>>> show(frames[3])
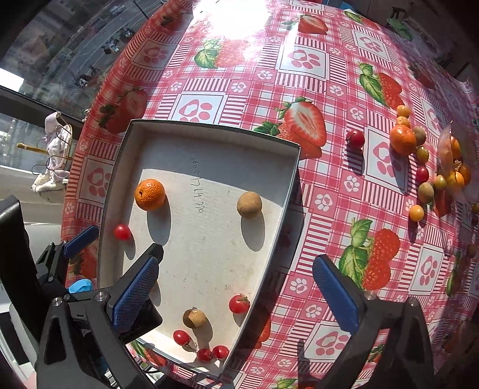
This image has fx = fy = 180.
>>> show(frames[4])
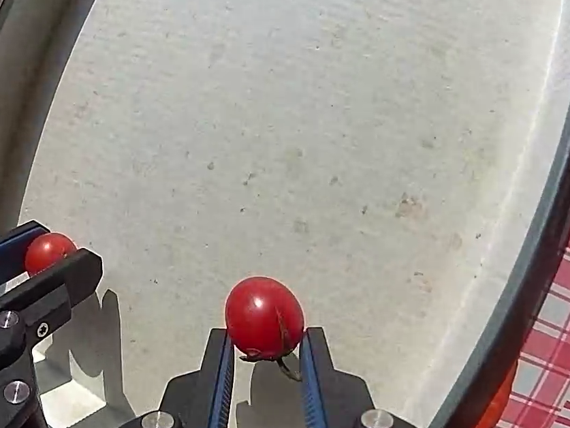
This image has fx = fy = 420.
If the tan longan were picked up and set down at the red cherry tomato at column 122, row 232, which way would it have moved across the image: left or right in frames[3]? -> left
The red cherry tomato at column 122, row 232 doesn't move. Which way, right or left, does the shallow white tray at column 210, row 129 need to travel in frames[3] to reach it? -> left
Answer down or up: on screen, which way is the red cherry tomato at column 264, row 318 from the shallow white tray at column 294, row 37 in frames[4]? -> down
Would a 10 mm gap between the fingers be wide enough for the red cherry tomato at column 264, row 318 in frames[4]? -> Nope.
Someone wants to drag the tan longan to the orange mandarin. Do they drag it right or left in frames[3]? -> left
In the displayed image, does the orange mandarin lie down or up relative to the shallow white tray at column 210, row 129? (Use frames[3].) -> down
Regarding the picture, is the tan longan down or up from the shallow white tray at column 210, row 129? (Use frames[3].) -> down
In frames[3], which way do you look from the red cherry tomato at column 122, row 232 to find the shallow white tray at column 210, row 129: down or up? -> up
